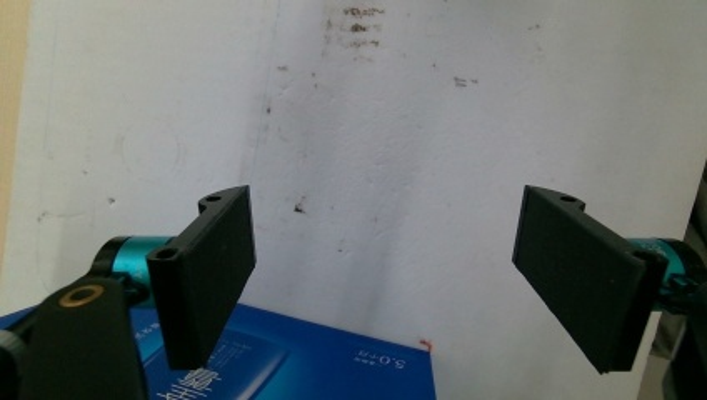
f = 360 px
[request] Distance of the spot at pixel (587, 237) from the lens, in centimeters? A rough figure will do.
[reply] 8 cm.
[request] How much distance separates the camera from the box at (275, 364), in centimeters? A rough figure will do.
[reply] 21 cm.
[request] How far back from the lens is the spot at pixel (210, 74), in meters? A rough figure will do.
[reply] 0.27 m.
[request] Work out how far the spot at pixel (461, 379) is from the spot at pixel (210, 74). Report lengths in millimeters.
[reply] 290 mm.
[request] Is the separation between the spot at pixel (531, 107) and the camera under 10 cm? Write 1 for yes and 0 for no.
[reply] 0
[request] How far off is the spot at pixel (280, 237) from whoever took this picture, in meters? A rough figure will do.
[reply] 0.27 m.
